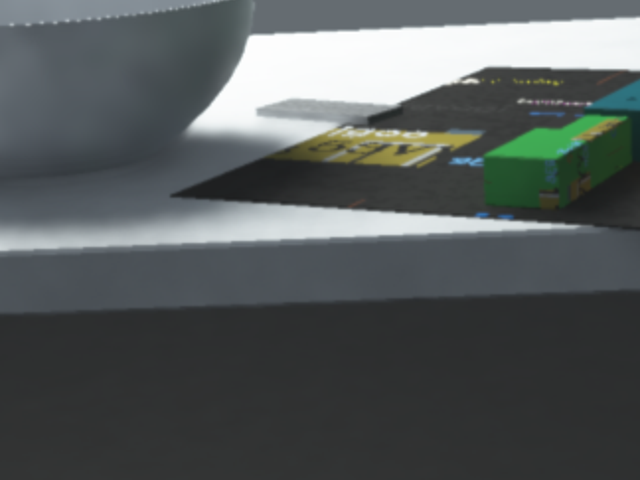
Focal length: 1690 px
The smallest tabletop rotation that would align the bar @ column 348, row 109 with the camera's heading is 52 deg.
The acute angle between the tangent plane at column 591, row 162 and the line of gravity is 0 deg.
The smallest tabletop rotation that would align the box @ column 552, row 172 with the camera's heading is 30 deg.
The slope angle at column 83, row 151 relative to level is 39 deg.
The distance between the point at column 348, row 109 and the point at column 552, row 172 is 25.8 cm.
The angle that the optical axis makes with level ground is 15 deg.
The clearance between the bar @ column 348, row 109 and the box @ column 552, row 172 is 15.2 cm.
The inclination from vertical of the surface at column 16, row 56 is 9 deg.
